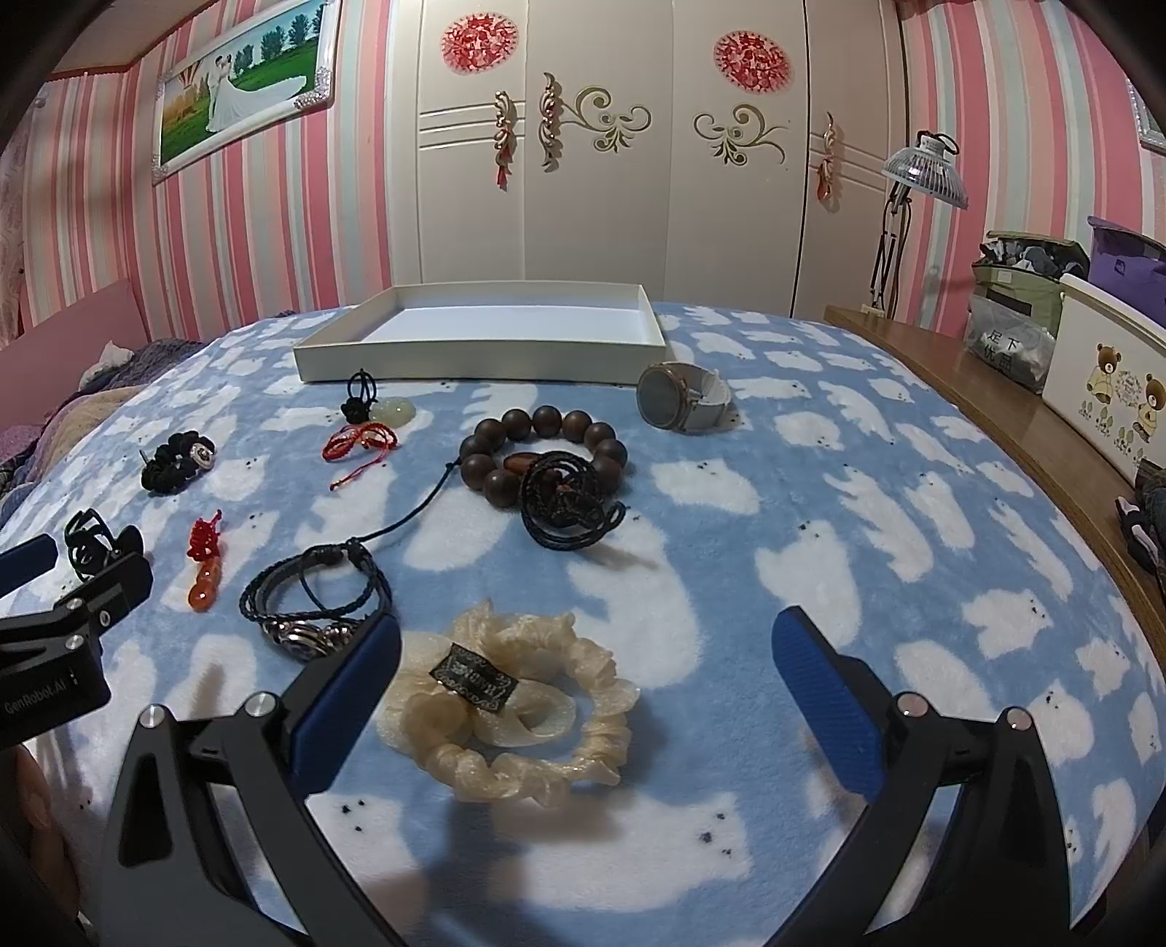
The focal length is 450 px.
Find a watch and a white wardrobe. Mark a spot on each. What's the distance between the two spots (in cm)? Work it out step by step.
Watch: pixel (678, 395), depth ≈ 27.6 cm
White wardrobe: pixel (670, 172), depth ≈ 100.0 cm
Difference in the image plane ≈ 80.2 cm
Depth difference = 100.0 − 27.6 = 72.4 cm
Total distance = √(difference in the image plane² + depth difference²) = √(80.2² + 72.4²) = 108.0 cm
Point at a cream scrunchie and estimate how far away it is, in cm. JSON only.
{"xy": [423, 721], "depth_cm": 10.6}
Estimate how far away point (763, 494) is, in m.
0.234
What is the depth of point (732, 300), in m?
1.198
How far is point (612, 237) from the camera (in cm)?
111.2
